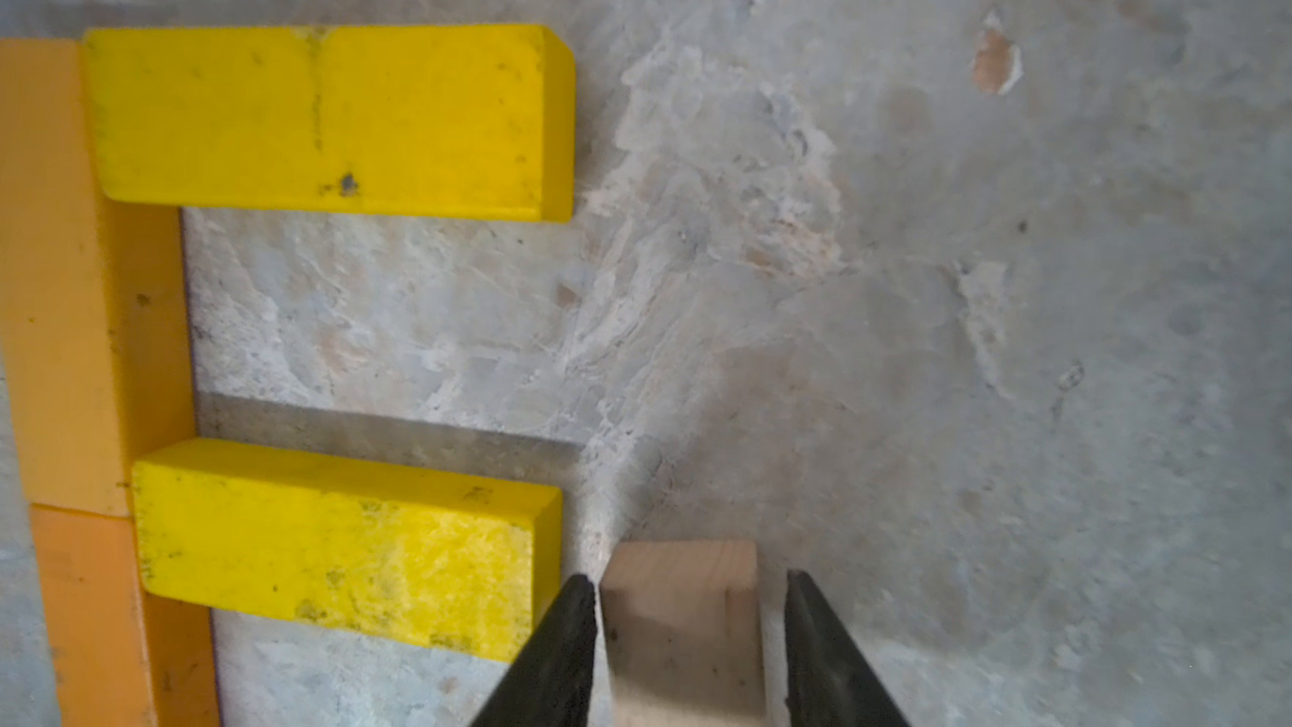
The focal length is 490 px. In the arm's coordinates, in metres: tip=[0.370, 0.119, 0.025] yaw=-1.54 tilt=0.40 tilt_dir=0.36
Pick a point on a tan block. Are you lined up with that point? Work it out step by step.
Tan block: pixel (684, 623)
Where the gripper would land: (684, 596)
Offset right in the picture ≈ 0.002 m
Offset up in the picture ≈ 0.002 m
Picture right, in the arm's axes = (cos(yaw), sin(yaw)) = (cos(-1.54), sin(-1.54)) = (0.031, -1.000)
Picture up, in the arm's axes = (-sin(yaw), cos(yaw)) = (1.000, 0.031)
Move = offset right · picture right + offset up · picture up = 0.002 · (0.031, -1.000) + 0.002 · (1.000, 0.031) = (0.002, -0.002) m
New position = tip + move = (0.370, 0.119) + (0.002, -0.002) = (0.372, 0.117) m
Distance to move = √(0.002² + (-0.002)²) = 0.003 m
Lined up (within 0.02 m)? 0.003 < 0.02, so yes
